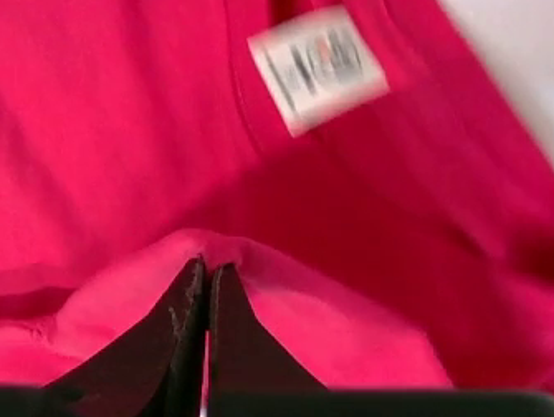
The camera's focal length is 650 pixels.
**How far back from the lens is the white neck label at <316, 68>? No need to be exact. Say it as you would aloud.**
eight inches

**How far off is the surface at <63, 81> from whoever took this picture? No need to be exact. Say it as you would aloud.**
ten inches

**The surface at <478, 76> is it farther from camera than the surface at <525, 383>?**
nope

